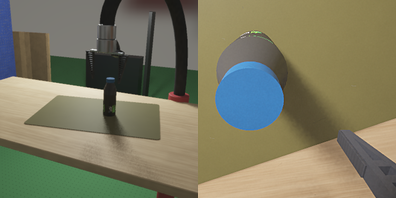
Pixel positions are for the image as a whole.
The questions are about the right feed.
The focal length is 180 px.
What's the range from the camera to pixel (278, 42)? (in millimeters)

About 199 mm.

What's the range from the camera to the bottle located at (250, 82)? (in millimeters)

About 71 mm.

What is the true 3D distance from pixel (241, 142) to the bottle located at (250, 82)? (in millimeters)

About 195 mm.

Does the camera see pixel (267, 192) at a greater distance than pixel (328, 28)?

Yes.

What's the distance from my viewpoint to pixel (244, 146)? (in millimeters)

About 247 mm.

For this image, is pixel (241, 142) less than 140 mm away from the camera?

No.

